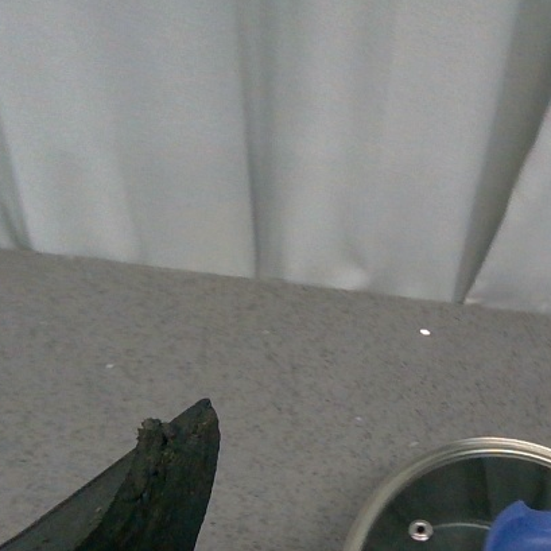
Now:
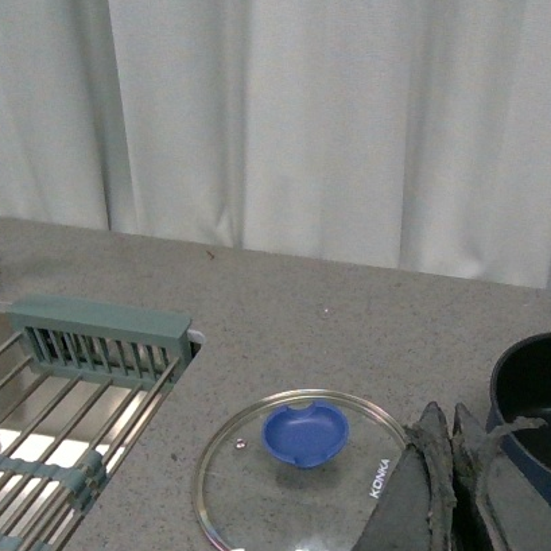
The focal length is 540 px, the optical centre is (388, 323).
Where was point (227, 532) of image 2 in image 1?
out of view
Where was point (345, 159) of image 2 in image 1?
[151, 132]
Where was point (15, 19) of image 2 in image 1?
out of view
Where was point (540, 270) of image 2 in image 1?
[445, 280]
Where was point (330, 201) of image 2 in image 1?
[141, 190]
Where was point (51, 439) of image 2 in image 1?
out of view
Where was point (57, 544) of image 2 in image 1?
out of view
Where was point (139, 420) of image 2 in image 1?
out of view
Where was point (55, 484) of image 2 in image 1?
out of view
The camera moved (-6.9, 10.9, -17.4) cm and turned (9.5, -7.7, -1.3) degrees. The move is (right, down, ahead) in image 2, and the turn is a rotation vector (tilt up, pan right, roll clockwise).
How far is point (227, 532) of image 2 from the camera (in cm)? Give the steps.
Same point in image 1: out of view, so can't triangulate
Depth ≈ 37.0 cm
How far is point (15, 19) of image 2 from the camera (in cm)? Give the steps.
Same point in image 1: out of view, so can't triangulate
Depth ≈ 56.5 cm
